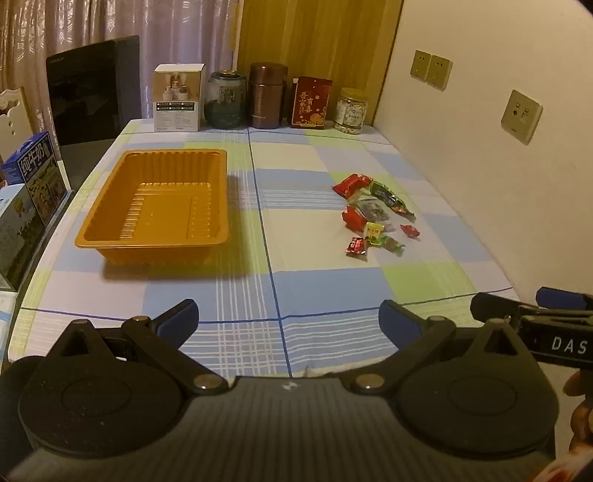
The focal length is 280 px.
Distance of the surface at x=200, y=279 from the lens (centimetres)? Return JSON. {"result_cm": 36.4}
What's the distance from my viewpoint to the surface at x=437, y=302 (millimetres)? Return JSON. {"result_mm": 383}
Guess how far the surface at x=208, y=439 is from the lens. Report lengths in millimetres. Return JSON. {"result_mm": 42}
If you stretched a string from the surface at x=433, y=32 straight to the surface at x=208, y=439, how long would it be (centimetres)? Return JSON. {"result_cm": 90.8}
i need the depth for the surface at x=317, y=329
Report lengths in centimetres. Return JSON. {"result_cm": 33.2}
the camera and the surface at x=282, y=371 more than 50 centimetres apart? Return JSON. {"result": false}
